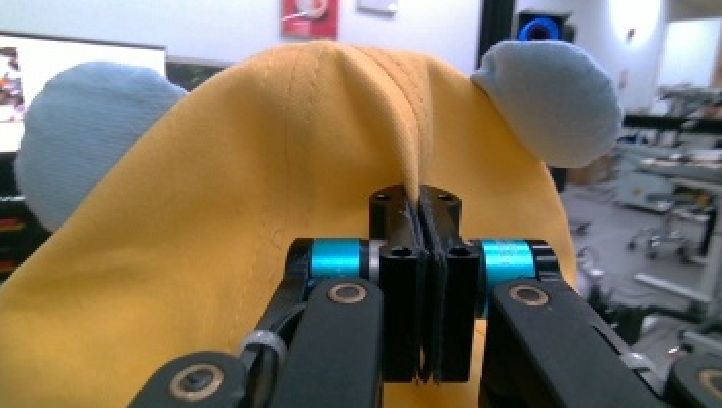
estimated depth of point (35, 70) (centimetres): 137
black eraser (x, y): can't see any black eraser
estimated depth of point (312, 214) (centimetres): 15
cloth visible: yep
